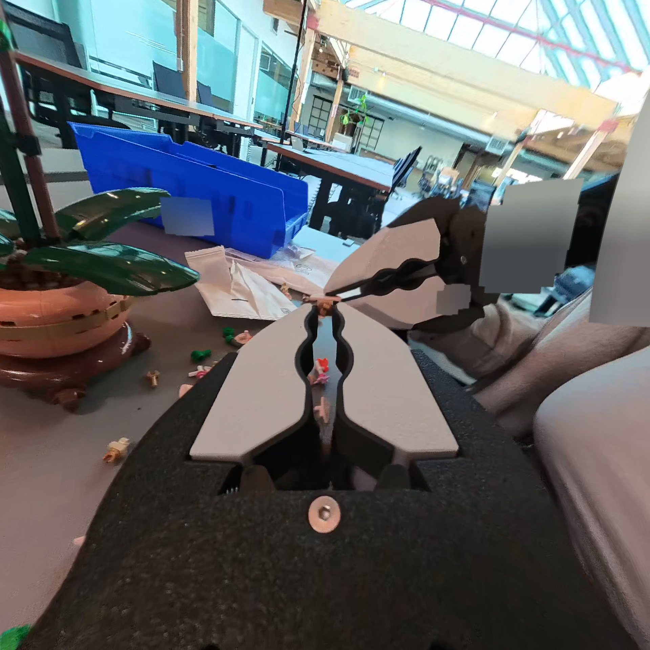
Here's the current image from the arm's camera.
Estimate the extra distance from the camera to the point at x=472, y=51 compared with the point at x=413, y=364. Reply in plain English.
Depth-wise, the point at x=472, y=51 exceeds the point at x=413, y=364 by 4.65 meters.
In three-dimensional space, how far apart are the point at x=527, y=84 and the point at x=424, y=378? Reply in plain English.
The straight-line distance between the point at x=527, y=84 and the point at x=424, y=378 is 7.29 meters.
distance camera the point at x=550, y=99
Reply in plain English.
Looking through the camera, the point at x=550, y=99 is about 4.83 meters away.
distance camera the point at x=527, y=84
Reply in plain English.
Relative to the camera, the point at x=527, y=84 sits at a depth of 4.81 meters.
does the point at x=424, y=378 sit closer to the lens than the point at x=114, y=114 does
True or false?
true
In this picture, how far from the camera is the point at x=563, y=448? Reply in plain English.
The range from the camera to the point at x=563, y=448 is 0.21 meters.
